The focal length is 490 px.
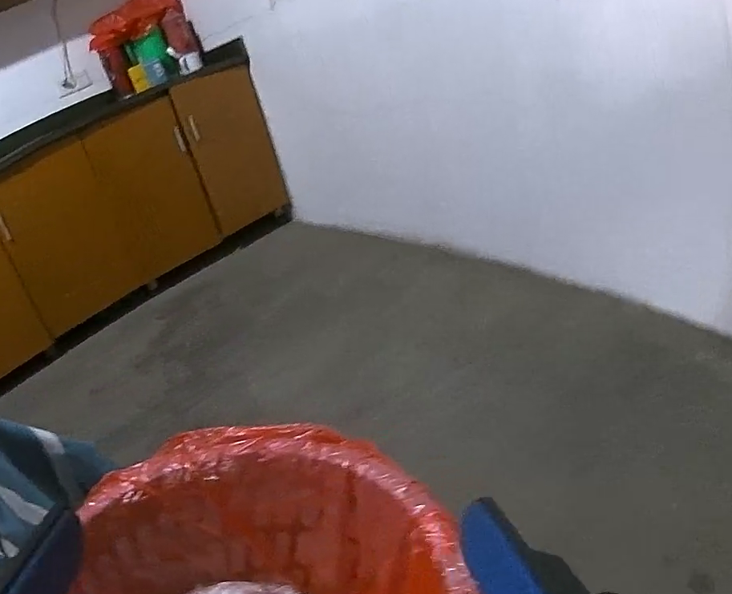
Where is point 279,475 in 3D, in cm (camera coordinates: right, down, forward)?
(-5.8, 12.2, 32.0)

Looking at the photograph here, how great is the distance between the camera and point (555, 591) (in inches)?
3.13

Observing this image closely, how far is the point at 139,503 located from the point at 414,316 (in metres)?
1.093

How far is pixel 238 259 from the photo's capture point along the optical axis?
77.81 inches

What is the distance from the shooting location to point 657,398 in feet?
2.985

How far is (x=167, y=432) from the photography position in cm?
111.5

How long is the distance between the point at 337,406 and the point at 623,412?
63.2 centimetres

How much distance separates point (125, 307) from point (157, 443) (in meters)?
0.888

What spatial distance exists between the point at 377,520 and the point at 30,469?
1.724 ft

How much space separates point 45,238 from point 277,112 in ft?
3.404

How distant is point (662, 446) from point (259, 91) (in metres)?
1.885

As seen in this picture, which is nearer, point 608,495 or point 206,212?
point 608,495

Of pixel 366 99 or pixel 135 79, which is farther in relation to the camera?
pixel 135 79

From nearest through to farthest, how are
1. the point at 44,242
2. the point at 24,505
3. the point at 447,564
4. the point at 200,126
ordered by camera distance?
the point at 447,564 → the point at 24,505 → the point at 44,242 → the point at 200,126

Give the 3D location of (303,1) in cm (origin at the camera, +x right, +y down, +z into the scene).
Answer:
(-16.5, -104.9, 150.9)

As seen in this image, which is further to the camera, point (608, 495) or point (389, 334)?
point (389, 334)

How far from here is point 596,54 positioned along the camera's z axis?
97.5cm

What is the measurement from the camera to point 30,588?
6.7cm

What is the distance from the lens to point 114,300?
67.36 inches

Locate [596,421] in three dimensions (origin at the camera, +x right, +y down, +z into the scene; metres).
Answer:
(0.473, 0.227, 0.897)

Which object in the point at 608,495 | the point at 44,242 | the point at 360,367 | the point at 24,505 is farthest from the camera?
the point at 44,242

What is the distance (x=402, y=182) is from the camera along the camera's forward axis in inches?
65.57

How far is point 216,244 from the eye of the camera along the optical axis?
6.500ft
